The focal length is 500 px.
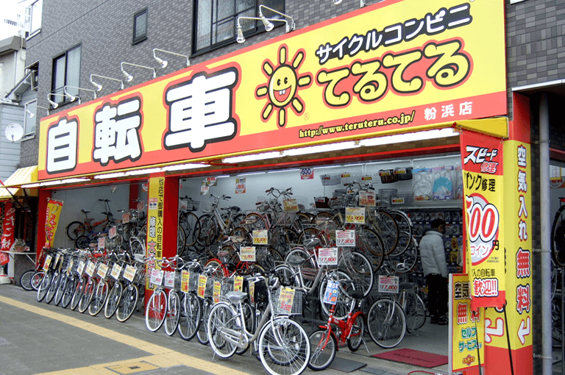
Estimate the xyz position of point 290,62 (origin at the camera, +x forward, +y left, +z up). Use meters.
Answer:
(8.06, -0.14, 2.03)

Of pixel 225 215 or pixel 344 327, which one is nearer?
pixel 344 327

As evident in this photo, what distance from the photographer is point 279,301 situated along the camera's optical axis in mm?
6660

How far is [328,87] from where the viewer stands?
744 cm

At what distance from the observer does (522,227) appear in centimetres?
569

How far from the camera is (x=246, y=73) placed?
8859 millimetres

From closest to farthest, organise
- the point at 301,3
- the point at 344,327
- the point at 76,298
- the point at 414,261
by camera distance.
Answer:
the point at 344,327, the point at 301,3, the point at 414,261, the point at 76,298

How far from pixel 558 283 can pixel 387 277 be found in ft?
11.3

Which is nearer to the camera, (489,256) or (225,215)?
(489,256)

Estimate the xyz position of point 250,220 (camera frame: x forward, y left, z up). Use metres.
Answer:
(11.70, 0.75, -0.79)

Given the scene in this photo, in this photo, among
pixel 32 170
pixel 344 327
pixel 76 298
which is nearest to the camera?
pixel 344 327

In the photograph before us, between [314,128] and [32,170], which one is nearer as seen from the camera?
[314,128]

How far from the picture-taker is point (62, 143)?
14148 millimetres

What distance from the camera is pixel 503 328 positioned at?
5570mm

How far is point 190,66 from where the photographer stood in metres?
10.3

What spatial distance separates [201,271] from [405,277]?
3.97 m

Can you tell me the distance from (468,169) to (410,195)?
18.6 ft

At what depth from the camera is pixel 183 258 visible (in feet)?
42.6

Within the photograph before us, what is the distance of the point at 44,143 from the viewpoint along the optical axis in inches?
596

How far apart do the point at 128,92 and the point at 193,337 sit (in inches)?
241

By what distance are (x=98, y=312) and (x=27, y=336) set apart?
7.94 ft

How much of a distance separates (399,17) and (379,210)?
4.41 metres

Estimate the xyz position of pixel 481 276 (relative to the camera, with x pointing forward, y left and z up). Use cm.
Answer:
(538, -215, -97)
